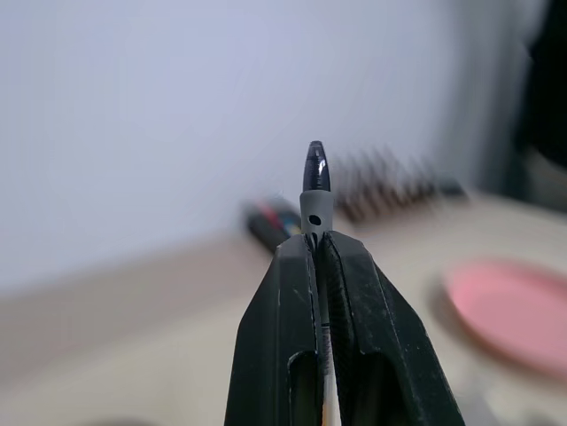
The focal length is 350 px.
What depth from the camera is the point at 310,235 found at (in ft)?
0.33

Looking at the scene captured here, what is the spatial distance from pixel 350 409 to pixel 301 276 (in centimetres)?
2.7

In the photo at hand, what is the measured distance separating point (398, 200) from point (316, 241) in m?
0.70

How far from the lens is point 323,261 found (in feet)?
0.30

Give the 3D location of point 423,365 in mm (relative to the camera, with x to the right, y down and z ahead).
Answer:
(24, 26, 59)

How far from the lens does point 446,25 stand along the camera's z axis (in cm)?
80.1

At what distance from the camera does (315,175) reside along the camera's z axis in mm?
105

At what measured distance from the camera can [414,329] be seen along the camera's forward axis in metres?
0.06

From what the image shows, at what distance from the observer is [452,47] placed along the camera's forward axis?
83.7 cm

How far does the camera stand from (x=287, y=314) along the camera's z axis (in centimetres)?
6.5

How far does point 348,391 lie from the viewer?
2.53 inches

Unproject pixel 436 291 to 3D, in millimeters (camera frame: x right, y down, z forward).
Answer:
(199, 100, 450)

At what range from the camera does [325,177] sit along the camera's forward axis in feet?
0.35

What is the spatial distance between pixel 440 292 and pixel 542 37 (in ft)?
2.60

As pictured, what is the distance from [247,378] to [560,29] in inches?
42.76

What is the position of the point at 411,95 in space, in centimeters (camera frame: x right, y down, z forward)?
(30.1, -28.1, 81.4)
